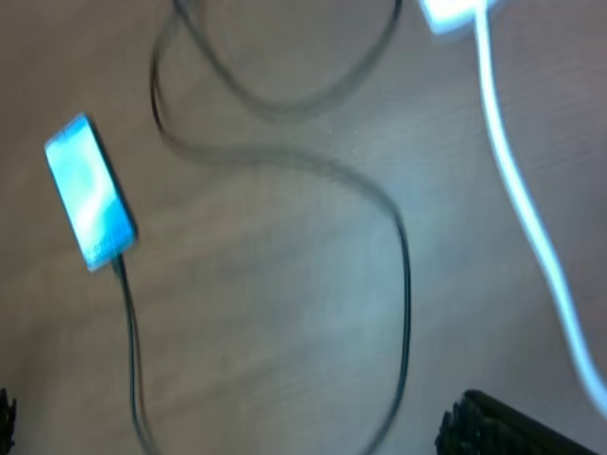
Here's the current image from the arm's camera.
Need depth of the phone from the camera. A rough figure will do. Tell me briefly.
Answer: About 19 in from the camera.
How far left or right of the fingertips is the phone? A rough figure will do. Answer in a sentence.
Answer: I'd say 6 in to the left.
